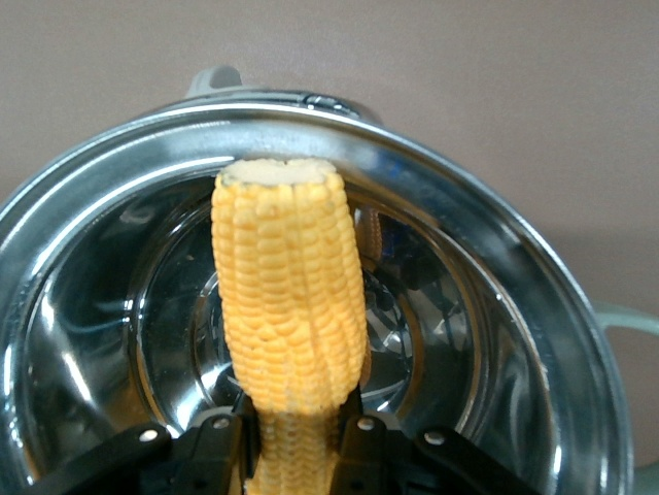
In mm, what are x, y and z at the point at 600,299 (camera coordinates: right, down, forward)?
(166, 31, 244)

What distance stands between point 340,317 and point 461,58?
0.577ft

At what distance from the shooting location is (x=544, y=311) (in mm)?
127

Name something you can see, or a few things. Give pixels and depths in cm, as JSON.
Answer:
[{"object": "yellow-orange corn cob", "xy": [287, 300], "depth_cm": 12.6}]

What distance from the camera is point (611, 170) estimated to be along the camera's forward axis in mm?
228

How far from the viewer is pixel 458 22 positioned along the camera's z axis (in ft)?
0.730

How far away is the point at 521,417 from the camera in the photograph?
0.162m

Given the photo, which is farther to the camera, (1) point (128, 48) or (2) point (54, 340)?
(1) point (128, 48)

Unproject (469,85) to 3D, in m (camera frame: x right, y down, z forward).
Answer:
(0.079, -0.094, 0.228)

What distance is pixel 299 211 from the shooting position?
119 millimetres

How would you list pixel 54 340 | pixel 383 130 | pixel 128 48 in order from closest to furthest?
1. pixel 383 130
2. pixel 54 340
3. pixel 128 48

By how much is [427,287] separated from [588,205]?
114mm

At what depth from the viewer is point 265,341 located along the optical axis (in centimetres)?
13.0

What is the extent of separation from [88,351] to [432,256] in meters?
0.174

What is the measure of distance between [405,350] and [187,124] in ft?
0.540

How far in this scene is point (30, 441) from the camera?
16.4 cm

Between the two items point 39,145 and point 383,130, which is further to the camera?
point 39,145

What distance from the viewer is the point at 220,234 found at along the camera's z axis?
121 millimetres
